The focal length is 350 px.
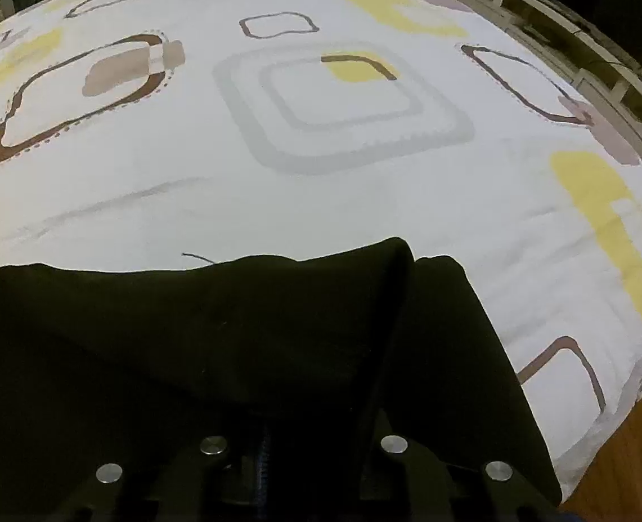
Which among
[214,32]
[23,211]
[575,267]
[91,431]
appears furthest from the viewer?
[214,32]

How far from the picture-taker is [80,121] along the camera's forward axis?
270mm

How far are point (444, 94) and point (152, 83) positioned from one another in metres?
0.329

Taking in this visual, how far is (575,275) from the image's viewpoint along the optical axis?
24.3 cm

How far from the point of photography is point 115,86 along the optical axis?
0.306m

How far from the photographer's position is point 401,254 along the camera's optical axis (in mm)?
165

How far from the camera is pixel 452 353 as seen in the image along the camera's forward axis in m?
0.148

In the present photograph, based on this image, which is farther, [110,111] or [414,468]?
[110,111]

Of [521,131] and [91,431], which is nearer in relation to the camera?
[91,431]

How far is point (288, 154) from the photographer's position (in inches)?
10.29

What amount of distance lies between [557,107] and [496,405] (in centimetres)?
53.5

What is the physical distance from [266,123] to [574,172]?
1.179 ft

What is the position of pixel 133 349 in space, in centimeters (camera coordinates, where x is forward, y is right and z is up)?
(14.5, -9.0, -4.2)

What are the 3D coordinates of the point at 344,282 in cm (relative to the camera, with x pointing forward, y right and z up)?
(15.8, 1.1, -1.0)

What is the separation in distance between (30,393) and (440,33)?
0.715m

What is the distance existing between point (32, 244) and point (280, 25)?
0.433 metres

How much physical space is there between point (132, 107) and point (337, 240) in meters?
0.252

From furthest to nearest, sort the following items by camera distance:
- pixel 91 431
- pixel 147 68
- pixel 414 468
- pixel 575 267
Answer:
pixel 147 68
pixel 575 267
pixel 91 431
pixel 414 468

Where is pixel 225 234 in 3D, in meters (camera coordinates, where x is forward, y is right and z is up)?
(0.215, -0.061, 0.018)

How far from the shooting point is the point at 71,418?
0.126 meters

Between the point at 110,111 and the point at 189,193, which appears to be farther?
the point at 110,111

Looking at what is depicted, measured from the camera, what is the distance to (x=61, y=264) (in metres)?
0.187

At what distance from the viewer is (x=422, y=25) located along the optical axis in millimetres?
506
